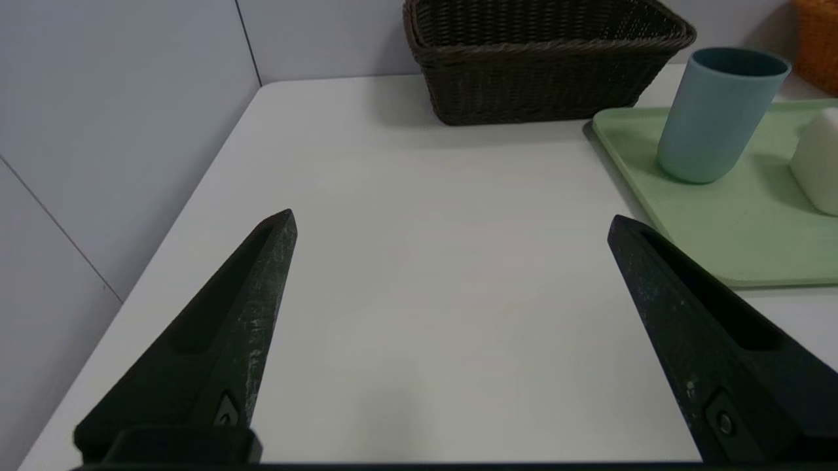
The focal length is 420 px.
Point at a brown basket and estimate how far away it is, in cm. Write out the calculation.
Location: (525, 61)
Edges: (418, 62), (666, 62)
Size in pixels = 666 − 418 = 248 px
Physical size ≈ 25.7 cm
Depth = focal length × physical size ÷ size in pixels = 420 × 25.7 ÷ 248 = 43.5 cm
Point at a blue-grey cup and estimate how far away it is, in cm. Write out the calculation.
Location: (731, 80)
Edges: (678, 88), (753, 132)
Size in pixels = √((753 − 678)² + (132 − 88)²) = 87 px
Physical size ≈ 6.9 cm
Depth = focal length × physical size ÷ size in pixels = 420 × 6.9 ÷ 87 = 33.3 cm
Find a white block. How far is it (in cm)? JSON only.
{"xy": [816, 154], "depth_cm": 36.1}
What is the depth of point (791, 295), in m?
0.29
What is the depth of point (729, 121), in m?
0.34
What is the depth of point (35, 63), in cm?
26.9
